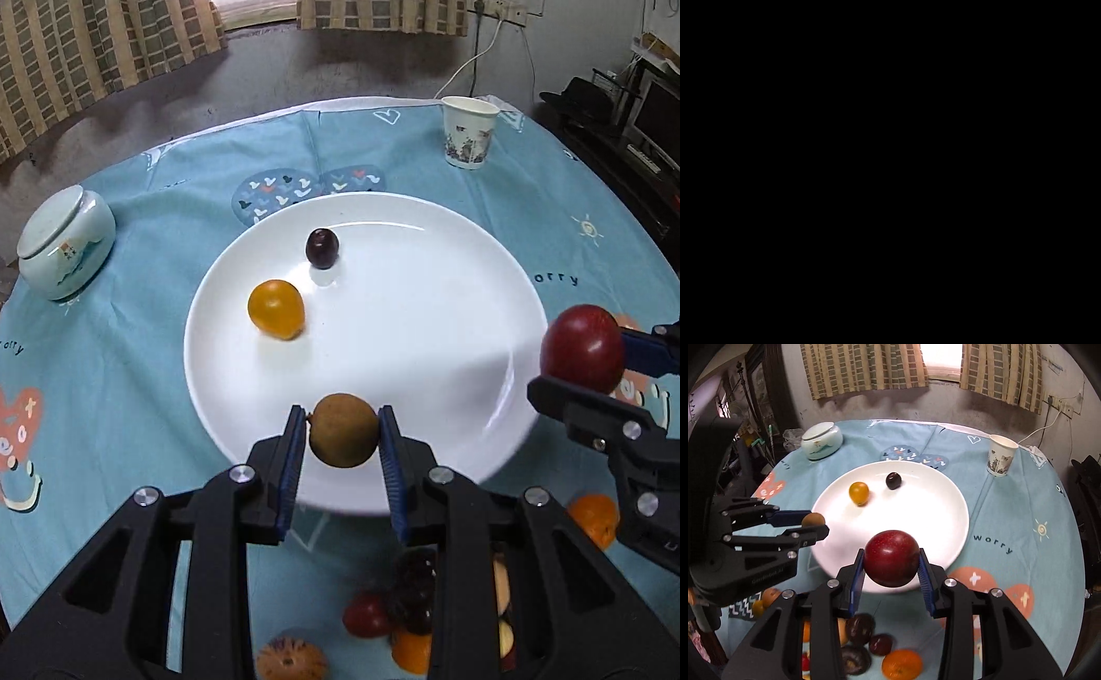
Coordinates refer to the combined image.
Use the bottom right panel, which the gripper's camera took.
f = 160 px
<question>the depth at the red apple at 892,558, in cm?</question>
<answer>9.4 centimeters</answer>
<question>How far apart, point to point, are the point at 862,423 and the worktop at 1024,525, in cm?</question>
<answer>61.8 centimeters</answer>
<question>Depth-wise, the point at 875,619 or the worktop at 1024,525: which comes first?</question>
<answer>the point at 875,619</answer>
